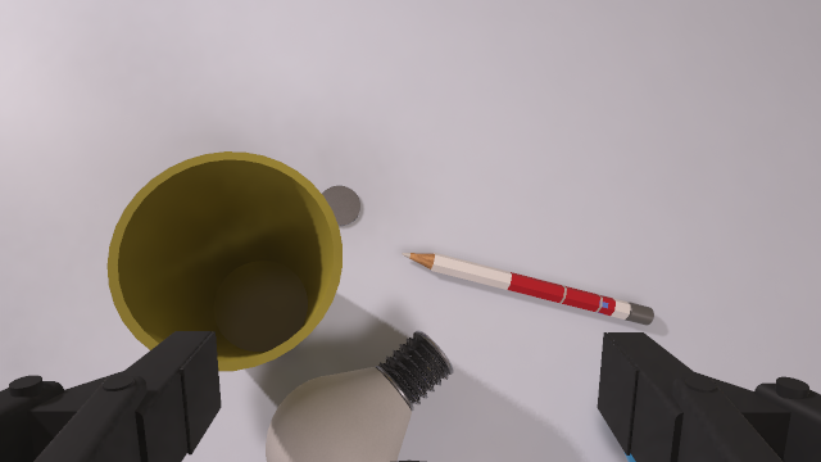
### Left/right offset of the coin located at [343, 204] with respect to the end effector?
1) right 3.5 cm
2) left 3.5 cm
2) left 3.5 cm

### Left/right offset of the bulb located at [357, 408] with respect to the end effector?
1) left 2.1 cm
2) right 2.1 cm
1) left 2.1 cm

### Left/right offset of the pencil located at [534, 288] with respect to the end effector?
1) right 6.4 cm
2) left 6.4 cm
1) right 6.4 cm

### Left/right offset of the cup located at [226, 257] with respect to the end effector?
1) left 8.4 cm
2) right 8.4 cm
1) left 8.4 cm

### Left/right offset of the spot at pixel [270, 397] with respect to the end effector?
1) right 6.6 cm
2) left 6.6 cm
2) left 6.6 cm

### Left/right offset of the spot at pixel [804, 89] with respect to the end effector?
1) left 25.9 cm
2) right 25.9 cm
2) right 25.9 cm

